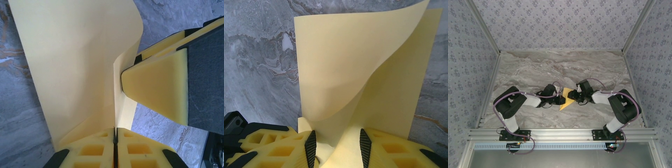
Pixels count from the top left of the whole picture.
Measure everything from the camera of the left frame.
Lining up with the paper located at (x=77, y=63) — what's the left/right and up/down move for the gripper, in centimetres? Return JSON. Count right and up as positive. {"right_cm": -2.6, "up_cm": 4.5}
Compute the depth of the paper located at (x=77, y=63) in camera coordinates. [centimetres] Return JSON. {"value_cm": 9.1}
